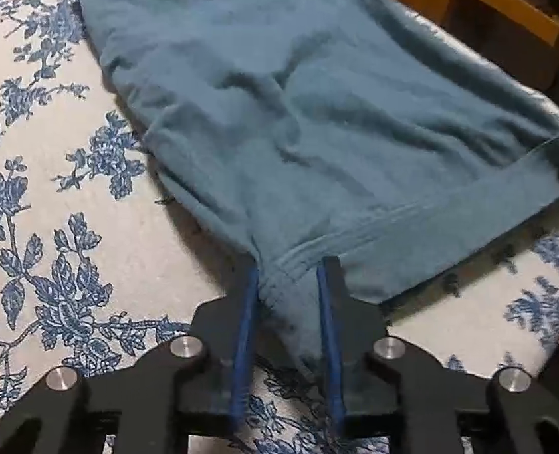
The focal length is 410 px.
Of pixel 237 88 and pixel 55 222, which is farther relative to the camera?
pixel 237 88

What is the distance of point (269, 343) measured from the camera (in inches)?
5.26

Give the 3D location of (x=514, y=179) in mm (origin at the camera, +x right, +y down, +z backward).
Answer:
(117, -21, -179)

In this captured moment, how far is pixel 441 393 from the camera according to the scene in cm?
6.8

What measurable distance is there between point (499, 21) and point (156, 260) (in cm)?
153.3

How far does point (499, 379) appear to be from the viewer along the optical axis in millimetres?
68

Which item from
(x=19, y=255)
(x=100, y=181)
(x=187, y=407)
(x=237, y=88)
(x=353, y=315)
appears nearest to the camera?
(x=187, y=407)

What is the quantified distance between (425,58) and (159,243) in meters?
0.21

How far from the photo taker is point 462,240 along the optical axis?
0.16m

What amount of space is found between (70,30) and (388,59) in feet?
0.70

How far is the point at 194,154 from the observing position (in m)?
0.16

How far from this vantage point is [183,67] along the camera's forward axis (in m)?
0.18

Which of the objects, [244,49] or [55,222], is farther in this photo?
[244,49]

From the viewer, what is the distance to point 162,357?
7.8 centimetres

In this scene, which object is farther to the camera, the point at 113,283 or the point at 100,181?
the point at 100,181

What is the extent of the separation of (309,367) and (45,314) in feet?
0.30

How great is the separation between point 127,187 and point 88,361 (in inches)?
2.94

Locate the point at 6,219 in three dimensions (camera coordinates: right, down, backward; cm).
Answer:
(-11.2, 0.0, -14.3)

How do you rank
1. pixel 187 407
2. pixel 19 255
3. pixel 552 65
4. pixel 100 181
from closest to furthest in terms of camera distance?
pixel 187 407 → pixel 19 255 → pixel 100 181 → pixel 552 65

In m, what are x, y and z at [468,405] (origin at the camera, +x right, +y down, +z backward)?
(0.035, 0.035, -0.067)

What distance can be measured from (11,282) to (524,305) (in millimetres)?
205

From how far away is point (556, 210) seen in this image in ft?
0.62

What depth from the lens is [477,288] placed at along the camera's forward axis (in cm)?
15.6
